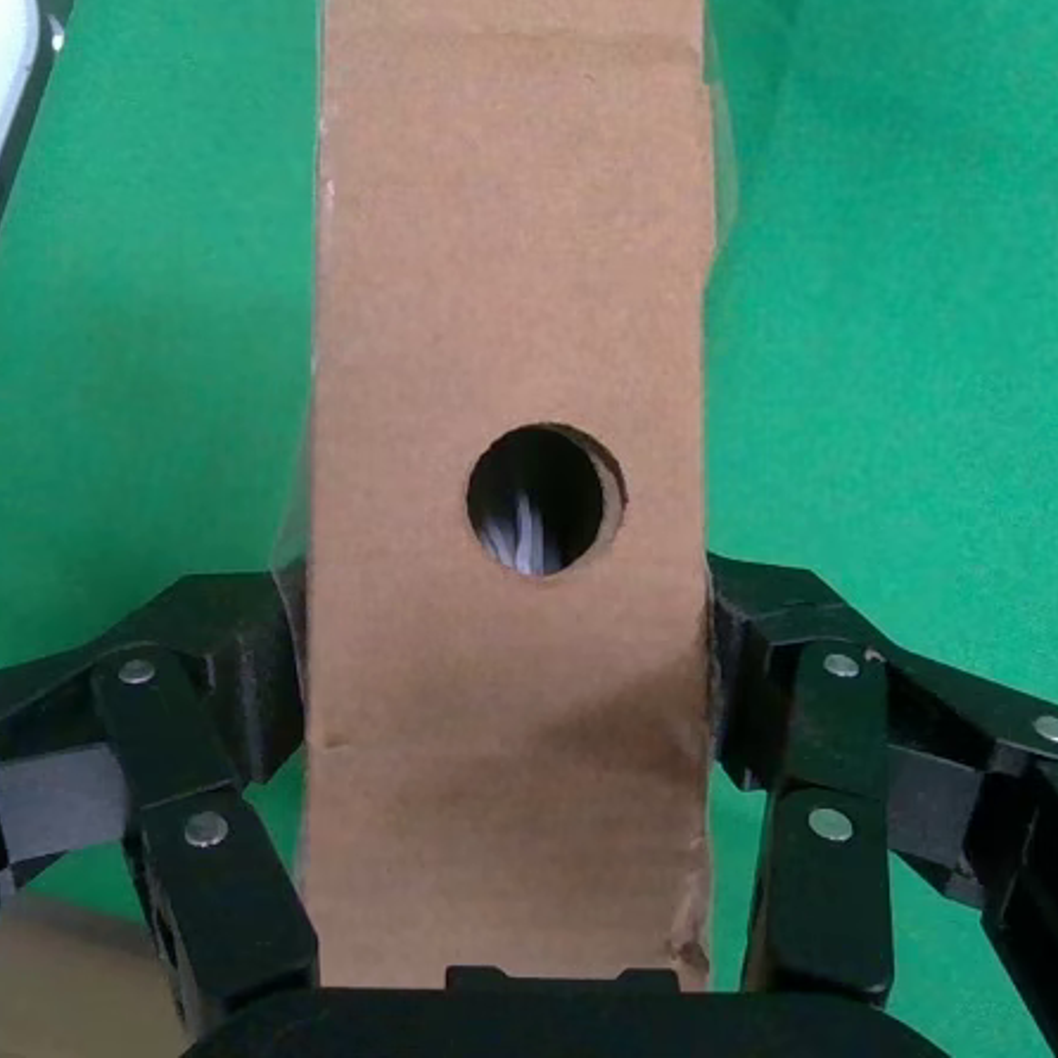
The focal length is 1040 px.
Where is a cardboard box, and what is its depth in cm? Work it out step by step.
Position in the image: (515, 181)
Endpoints: (312, 451), (701, 454)
Size in pixels = sqrt((701 - 312)^2 + (454 - 451)^2) = 389 px
True size: about 4.9 cm
Distance = focal length * true size / size in pixels = 1040 * 4.9 / 389 = 13.1 cm
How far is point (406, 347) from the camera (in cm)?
12.8
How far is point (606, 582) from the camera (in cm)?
12.9
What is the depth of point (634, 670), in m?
0.129
